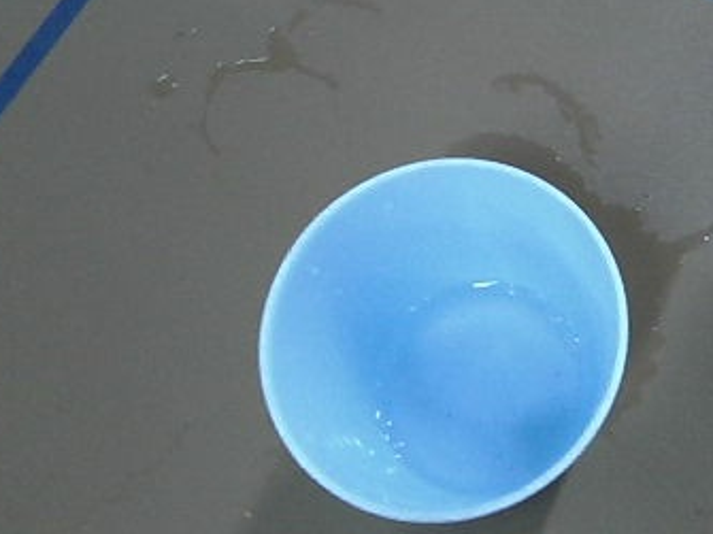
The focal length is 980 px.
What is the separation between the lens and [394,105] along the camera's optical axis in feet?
1.03

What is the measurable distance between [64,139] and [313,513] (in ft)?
0.50

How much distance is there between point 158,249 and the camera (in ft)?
1.05

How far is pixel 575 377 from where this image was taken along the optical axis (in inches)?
10.37

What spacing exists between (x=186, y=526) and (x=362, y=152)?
0.403 ft

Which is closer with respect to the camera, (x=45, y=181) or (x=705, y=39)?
(x=705, y=39)

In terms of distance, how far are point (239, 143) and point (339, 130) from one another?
3.3 cm

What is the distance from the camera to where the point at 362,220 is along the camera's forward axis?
0.23 meters

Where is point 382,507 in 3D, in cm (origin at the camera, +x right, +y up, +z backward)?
(0.5, -4.7, -19.5)

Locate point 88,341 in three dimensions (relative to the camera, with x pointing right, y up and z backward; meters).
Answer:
(-0.082, -0.023, -0.317)

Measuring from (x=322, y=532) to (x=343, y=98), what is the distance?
13.4 cm

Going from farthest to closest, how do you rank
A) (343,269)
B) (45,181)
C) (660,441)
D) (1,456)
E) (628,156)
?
(45,181) → (1,456) → (628,156) → (660,441) → (343,269)

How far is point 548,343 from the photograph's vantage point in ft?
0.88

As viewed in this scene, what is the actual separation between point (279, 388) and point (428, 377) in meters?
0.07

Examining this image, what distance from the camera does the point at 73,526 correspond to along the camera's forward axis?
0.986 feet

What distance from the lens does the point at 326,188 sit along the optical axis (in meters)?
0.31

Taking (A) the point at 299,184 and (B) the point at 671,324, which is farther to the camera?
(A) the point at 299,184

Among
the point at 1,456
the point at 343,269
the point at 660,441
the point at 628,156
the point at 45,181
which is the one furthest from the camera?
the point at 45,181

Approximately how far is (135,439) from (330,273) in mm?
105

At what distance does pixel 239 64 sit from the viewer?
33.3 cm

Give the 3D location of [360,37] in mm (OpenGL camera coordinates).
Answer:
(1, 76, -324)

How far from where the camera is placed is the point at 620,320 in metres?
0.19

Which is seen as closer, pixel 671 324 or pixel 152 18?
pixel 671 324
